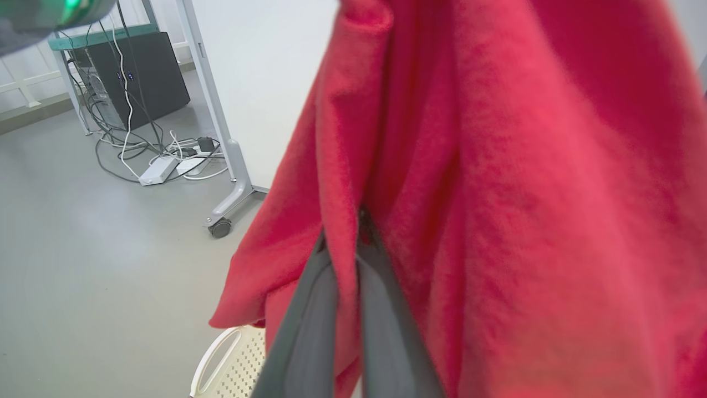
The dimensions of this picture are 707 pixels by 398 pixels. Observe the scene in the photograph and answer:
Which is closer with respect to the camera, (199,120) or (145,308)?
(145,308)

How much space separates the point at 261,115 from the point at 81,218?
809mm

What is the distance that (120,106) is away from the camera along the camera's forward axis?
1.43 m

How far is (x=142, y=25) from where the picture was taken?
1.45 m

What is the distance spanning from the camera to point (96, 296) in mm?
666

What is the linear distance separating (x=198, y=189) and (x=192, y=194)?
37 millimetres

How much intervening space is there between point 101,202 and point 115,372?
759mm

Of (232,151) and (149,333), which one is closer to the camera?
(149,333)

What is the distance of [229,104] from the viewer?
741 millimetres

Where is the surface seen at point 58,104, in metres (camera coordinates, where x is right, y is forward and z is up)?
(-1.995, 1.694, 0.638)

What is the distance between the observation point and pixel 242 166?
0.86 meters

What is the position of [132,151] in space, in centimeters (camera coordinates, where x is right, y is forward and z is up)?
(-112.0, 132.8, 24.2)

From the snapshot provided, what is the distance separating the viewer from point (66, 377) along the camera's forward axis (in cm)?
50.6

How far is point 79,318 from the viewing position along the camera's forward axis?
61.4 cm

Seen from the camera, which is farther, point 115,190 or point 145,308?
point 115,190

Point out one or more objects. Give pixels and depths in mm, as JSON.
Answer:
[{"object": "dark computer case", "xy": [142, 72], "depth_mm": 1512}]

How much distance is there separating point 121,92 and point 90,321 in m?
1.35

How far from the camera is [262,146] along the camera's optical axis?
788 millimetres
